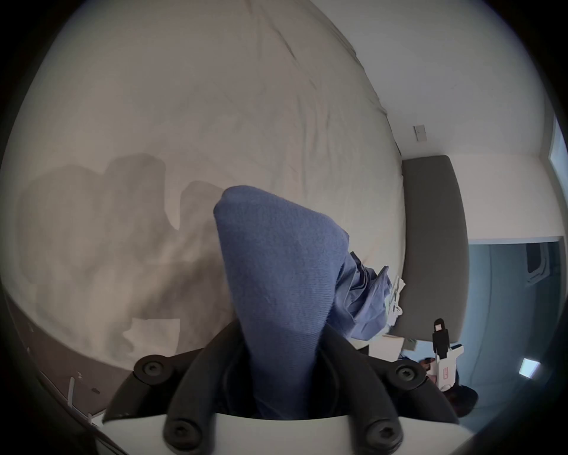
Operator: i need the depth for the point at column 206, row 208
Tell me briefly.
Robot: The point at column 206, row 208 sits 0.129 m from the camera.
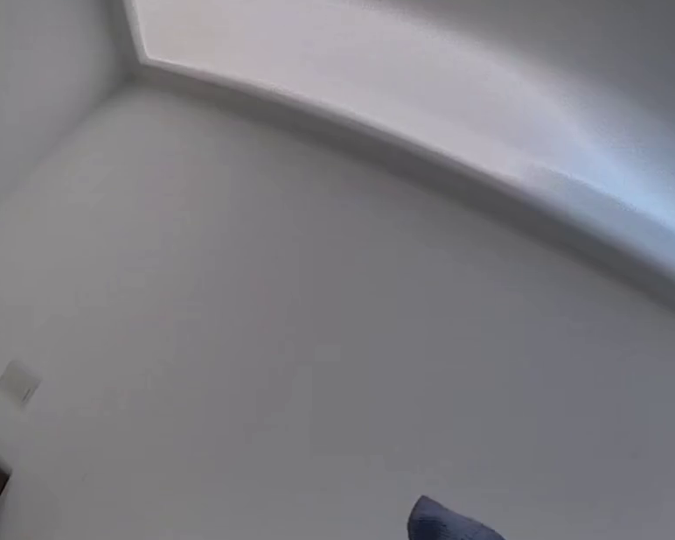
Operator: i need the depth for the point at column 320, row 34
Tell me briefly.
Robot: The point at column 320, row 34 sits 1.984 m from the camera.
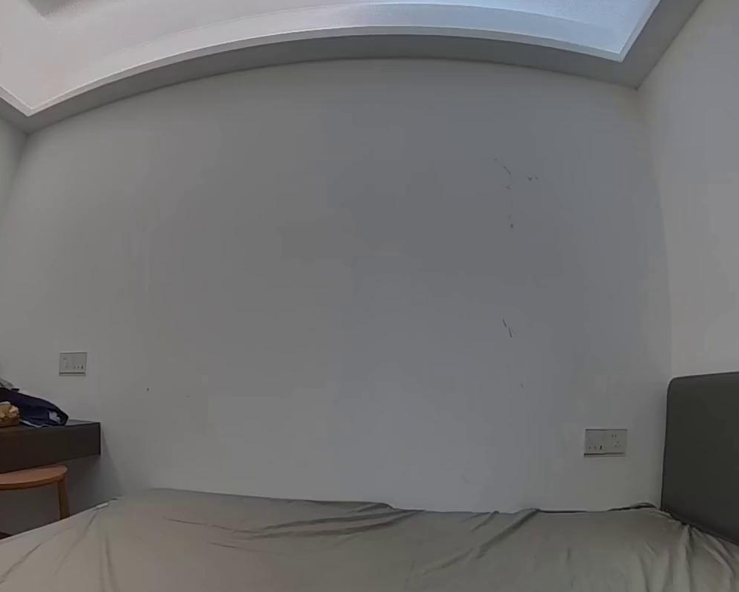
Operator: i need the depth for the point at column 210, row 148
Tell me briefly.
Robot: The point at column 210, row 148 sits 1.763 m from the camera.
